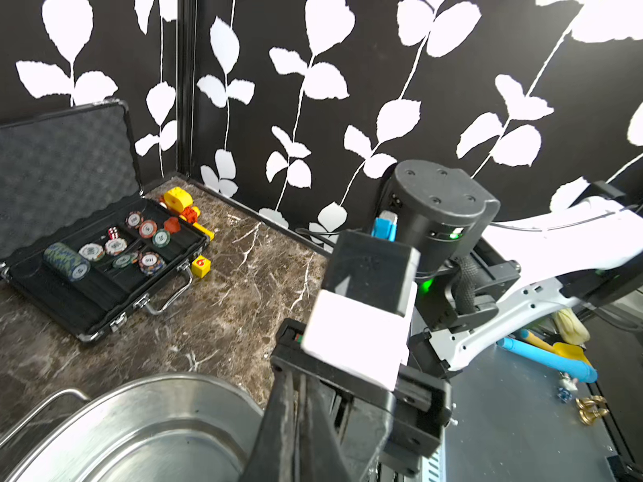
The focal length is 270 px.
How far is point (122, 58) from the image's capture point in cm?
50.1

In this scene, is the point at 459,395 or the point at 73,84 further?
the point at 459,395

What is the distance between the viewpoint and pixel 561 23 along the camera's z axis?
1.507 ft

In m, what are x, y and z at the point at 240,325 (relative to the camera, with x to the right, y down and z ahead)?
(-0.166, 0.159, 0.531)

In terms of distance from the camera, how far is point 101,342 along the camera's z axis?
1.376ft

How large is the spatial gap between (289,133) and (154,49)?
0.35 metres

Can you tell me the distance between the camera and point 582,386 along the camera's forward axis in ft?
2.44

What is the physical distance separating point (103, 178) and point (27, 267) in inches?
7.87

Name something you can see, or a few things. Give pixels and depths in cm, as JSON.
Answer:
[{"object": "yellow die", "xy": [201, 265], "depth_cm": 56.2}]

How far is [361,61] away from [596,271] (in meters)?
0.50

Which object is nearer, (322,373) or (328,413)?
(328,413)

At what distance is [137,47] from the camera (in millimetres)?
521

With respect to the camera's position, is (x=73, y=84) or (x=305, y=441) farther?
(x=73, y=84)

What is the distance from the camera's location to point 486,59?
508 millimetres

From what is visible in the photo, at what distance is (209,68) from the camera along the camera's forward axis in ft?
2.12

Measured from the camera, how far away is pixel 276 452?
0.203 feet

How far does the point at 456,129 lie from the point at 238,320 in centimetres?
58.3

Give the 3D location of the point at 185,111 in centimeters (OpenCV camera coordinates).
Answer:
(-38.2, -33.8, 71.0)
